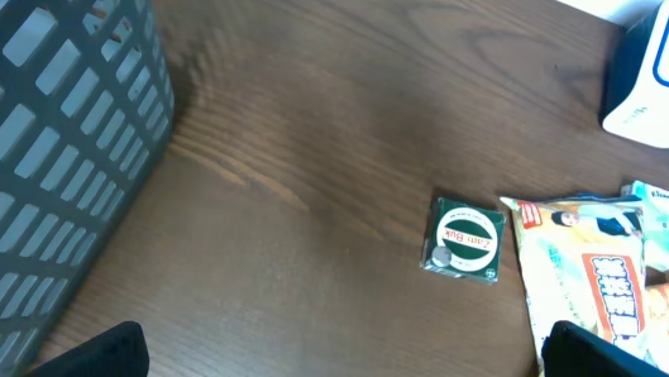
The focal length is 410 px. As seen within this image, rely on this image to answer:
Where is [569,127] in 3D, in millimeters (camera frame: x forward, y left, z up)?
(432, -251, 65)

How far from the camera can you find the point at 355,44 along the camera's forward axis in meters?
0.439

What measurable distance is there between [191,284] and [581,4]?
526mm

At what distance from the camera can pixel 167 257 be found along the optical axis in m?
0.352

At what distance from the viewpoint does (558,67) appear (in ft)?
1.493

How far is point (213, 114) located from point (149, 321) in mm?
194

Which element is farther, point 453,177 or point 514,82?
point 514,82

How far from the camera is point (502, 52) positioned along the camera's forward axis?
1.490 ft

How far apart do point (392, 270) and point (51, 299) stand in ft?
0.856

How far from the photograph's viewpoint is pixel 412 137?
41.1 centimetres

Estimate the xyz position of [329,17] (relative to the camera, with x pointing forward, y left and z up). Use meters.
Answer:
(0.447, 0.005, 0.184)

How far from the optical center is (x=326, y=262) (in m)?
0.363

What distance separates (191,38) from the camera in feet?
1.389

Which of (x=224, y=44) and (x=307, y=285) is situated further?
(x=224, y=44)

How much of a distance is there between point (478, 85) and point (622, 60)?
15.9cm

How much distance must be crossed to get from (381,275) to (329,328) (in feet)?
0.212

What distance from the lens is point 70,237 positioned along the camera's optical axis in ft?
0.869

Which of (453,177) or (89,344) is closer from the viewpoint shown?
(89,344)

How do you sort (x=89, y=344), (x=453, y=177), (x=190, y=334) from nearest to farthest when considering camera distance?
(x=89, y=344)
(x=190, y=334)
(x=453, y=177)

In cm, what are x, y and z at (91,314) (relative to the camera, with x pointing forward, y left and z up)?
(33.2, 19.7, -10.2)

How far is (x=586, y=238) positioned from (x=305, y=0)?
363 millimetres

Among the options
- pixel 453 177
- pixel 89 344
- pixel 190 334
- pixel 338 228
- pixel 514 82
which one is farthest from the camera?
pixel 514 82

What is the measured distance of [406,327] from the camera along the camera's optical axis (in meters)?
0.351
